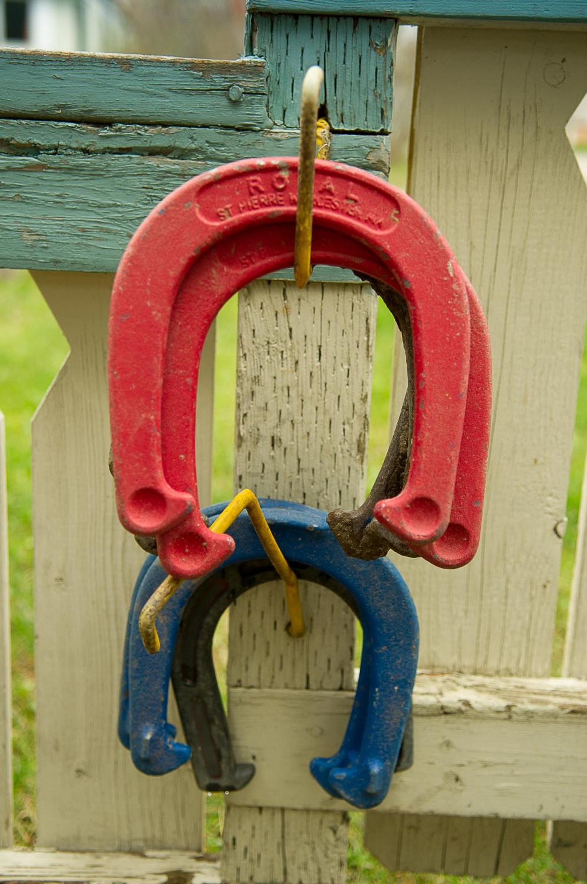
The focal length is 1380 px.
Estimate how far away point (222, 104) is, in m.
0.733
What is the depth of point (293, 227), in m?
0.658
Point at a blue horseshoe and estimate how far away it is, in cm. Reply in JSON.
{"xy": [375, 666], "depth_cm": 77.3}
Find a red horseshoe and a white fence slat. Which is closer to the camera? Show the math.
Red horseshoe: at (225, 261), depth ≈ 65.7 cm
White fence slat: at (90, 607), depth ≈ 89.0 cm
Comparison: 65.7 < 89.0
Closer: red horseshoe
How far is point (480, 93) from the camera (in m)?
0.792
